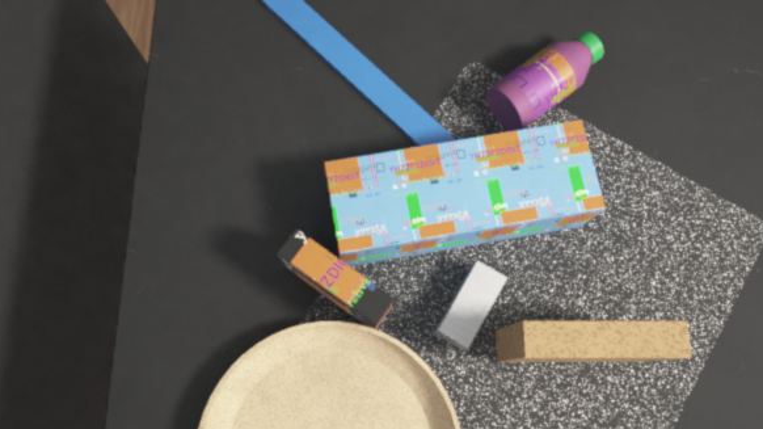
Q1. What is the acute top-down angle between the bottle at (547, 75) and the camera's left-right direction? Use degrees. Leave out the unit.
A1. 38

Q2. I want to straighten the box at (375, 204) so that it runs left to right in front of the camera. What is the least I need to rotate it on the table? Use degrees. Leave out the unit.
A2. 10

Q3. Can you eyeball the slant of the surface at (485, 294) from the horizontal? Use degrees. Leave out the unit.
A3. 0

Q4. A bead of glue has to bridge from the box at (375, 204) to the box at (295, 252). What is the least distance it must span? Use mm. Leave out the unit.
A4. 4

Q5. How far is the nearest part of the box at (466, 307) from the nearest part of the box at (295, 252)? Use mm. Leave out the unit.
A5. 44

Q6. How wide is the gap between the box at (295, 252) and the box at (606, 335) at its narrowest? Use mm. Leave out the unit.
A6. 97

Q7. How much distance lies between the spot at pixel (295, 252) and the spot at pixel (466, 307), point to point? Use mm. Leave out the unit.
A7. 155

